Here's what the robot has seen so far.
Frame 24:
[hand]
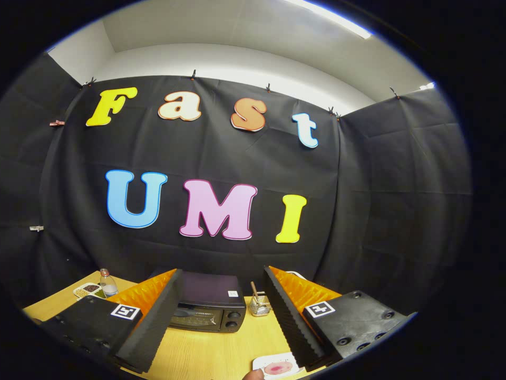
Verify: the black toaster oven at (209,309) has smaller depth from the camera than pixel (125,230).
yes
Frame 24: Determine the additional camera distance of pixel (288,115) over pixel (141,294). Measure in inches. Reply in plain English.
Depth difference is 34.2 inches.
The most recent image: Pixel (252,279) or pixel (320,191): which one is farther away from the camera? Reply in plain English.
Pixel (320,191) is the farther one.
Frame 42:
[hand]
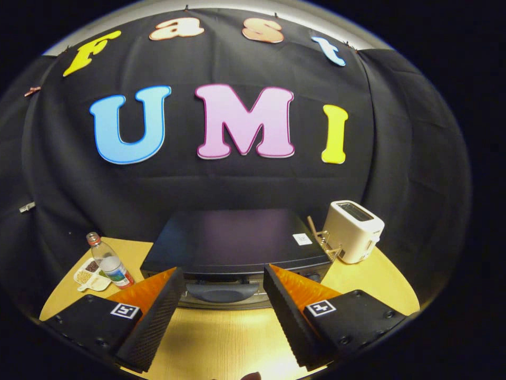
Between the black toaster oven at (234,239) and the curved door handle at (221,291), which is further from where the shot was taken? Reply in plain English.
It would be the black toaster oven.
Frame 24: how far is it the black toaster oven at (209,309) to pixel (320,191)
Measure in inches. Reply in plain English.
I'd say 33.7 inches.
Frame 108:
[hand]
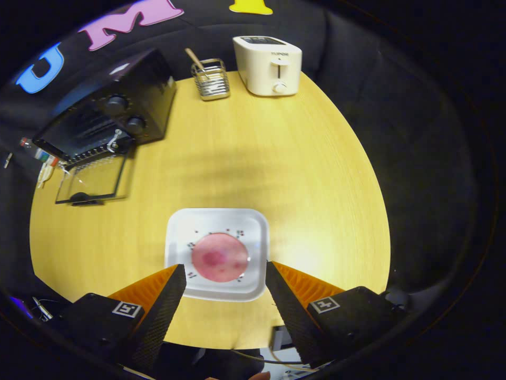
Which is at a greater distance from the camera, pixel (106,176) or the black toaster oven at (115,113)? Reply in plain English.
Pixel (106,176), it's more distant.
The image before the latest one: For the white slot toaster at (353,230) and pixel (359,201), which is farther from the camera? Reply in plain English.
Pixel (359,201), I'd say.
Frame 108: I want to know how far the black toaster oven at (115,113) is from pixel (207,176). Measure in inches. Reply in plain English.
Approximately 9.1 inches.
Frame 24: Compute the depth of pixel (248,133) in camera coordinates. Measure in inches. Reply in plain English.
I'd estimate 33.3 inches.
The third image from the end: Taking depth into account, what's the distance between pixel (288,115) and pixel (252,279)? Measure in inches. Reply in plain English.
I'd say 43.1 inches.
